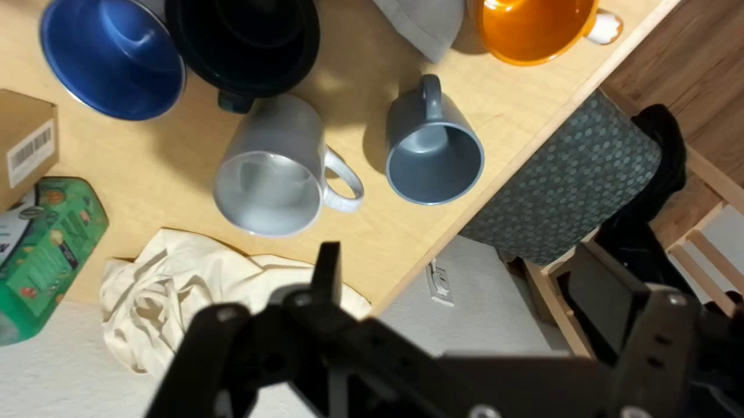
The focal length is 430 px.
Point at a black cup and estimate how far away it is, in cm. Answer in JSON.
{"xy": [246, 41], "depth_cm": 37.6}
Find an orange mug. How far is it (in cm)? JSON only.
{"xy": [530, 29], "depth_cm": 34.3}
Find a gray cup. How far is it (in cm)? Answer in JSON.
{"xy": [435, 154], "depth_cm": 44.2}
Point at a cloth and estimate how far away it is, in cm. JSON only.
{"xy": [187, 274], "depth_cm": 53.4}
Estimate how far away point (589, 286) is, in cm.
14.6
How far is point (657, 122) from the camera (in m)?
0.989
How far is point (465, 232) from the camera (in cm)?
103.6
